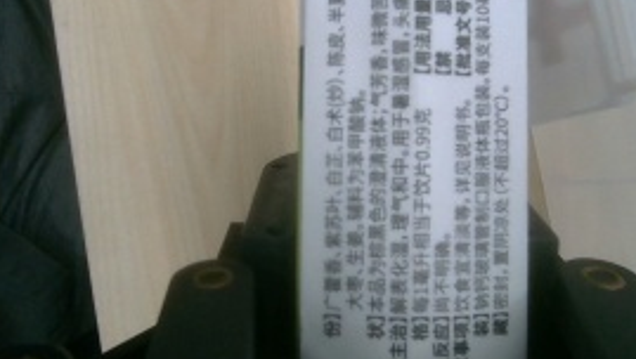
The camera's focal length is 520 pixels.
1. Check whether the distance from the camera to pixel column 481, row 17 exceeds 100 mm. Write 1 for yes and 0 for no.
0
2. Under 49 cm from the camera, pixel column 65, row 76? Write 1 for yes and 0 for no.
1
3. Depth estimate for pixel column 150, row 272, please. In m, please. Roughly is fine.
Its depth is about 0.24 m.
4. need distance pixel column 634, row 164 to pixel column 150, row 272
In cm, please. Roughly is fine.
About 24 cm.
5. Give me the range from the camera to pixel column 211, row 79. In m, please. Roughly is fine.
Somewhere near 0.24 m.
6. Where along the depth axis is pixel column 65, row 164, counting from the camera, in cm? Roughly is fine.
Roughly 34 cm from the viewpoint.
